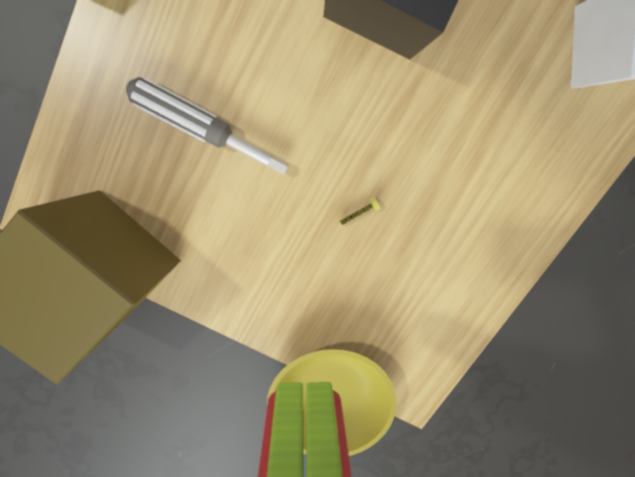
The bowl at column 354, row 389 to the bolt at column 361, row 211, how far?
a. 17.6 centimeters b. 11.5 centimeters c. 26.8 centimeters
b. 11.5 centimeters
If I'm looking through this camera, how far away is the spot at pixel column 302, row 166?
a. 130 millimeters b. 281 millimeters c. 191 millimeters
c. 191 millimeters
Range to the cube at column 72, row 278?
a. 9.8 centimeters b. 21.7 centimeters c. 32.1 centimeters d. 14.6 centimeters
d. 14.6 centimeters
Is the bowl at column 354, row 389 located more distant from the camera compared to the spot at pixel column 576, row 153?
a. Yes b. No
a. Yes
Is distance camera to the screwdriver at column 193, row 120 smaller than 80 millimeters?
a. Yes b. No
b. No
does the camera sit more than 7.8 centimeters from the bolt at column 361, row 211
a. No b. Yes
b. Yes
